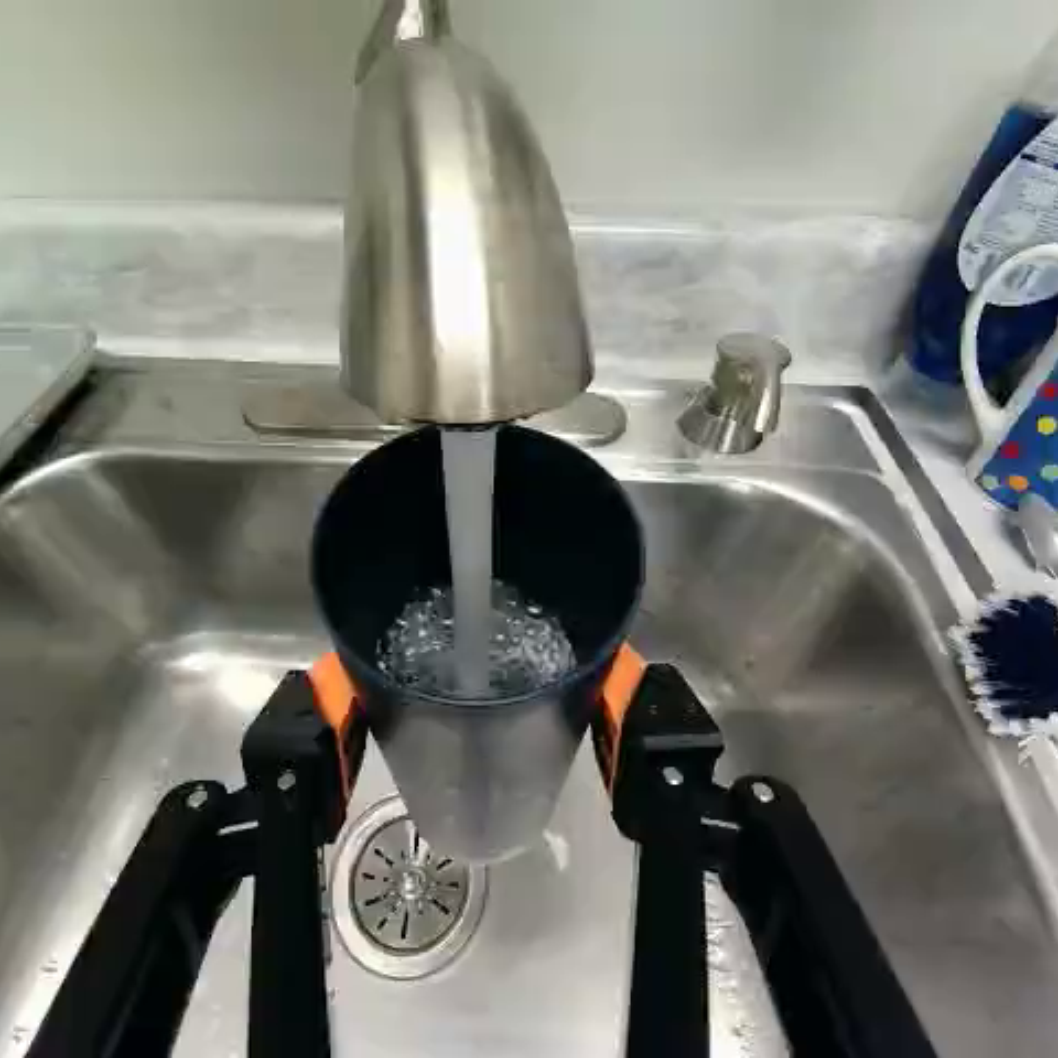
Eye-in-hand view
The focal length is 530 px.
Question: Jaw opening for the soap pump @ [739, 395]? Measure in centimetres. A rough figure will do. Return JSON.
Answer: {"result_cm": 5}

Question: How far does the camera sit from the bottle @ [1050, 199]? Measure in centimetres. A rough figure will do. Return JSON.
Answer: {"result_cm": 26}

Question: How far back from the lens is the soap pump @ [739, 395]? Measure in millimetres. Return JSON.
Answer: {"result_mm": 317}

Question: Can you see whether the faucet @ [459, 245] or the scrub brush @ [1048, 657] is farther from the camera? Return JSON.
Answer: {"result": "scrub brush"}

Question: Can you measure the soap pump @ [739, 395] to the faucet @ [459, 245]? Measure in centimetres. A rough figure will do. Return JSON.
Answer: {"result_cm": 28}

